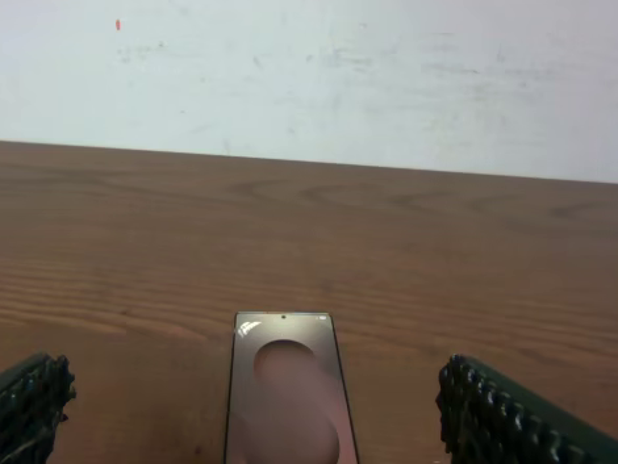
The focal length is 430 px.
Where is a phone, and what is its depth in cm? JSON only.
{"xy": [288, 417], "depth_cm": 26.6}
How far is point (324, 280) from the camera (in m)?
0.382
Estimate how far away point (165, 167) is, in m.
0.563
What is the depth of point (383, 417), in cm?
27.2
